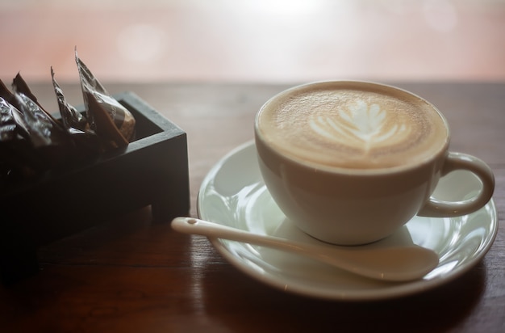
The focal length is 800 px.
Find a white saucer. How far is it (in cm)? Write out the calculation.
Position in the image: (316, 278)
Opposite edges: (200, 217), (486, 251)
Size in the image = √((486 − 200)² + (251 − 217)²) = 288 px
Actual size ≈ 15.1 cm
Depth = focal length × actual size ÷ size in the image = 800 × 15.1 ÷ 288 = 41.9 cm
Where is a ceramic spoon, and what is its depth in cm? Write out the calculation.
Position in the image: (327, 254)
Opposite edges: (172, 225), (436, 266)
Size in the image = √((436 − 172)² + (266 − 225)²) = 267 px
Actual size ≈ 13.2 cm
Depth = focal length × actual size ÷ size in the image = 800 × 13.2 ÷ 267 = 39.6 cm
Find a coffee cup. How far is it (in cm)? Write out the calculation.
Position in the image: (359, 160)
Opposite edges: (256, 141), (493, 183)
Size in the image = √((493 − 256)² + (183 − 141)²) = 241 px
Actual size ≈ 12.0 cm
Depth = focal length × actual size ÷ size in the image = 800 × 12.0 ÷ 241 = 39.8 cm
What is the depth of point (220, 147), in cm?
52.7
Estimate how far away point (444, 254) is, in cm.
40.6
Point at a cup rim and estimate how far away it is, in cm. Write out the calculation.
Position in the image: (351, 169)
Opposite edges: (254, 124), (449, 141)
Size in the image = √((449 − 254)² + (141 − 124)²) = 196 px
Actual size ≈ 9.3 cm
Depth = focal length × actual size ÷ size in the image = 800 × 9.3 ÷ 196 = 38.0 cm
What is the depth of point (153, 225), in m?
0.442
